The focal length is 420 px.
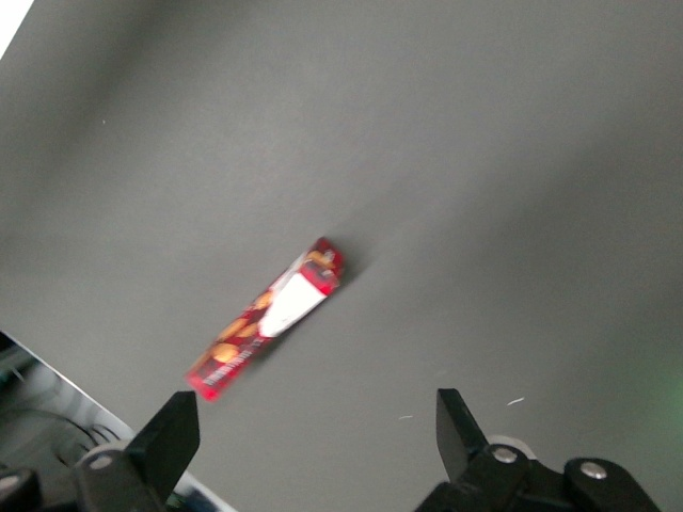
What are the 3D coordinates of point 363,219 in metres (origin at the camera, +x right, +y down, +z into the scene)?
(0.023, -0.052, 0.508)

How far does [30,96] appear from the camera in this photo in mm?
511

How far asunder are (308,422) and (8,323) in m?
0.46

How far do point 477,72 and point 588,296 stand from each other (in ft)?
0.98

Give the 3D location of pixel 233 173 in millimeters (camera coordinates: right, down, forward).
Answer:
(-137, -109, 509)

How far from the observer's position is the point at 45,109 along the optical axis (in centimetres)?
51.3

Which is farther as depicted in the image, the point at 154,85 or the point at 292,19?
the point at 154,85

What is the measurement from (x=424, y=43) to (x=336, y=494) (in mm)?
619

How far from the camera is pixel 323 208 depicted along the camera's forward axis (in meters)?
0.51

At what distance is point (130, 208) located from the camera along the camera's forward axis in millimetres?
533

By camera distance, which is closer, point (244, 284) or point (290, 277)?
point (290, 277)

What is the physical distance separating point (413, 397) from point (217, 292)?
30.0cm

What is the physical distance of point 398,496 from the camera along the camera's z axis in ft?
1.99

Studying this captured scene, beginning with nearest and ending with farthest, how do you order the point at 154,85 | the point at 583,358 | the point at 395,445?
the point at 154,85, the point at 583,358, the point at 395,445

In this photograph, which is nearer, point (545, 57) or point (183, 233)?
point (545, 57)

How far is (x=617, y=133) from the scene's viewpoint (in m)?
0.46

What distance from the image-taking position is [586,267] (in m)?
0.50

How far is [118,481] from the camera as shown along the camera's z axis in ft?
0.31

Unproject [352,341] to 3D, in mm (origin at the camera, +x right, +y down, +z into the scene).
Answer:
(11, 107, 550)

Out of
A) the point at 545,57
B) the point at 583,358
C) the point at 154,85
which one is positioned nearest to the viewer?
the point at 545,57

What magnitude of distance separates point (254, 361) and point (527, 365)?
1.196 feet

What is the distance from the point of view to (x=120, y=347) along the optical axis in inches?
23.08

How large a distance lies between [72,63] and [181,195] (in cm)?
20.0
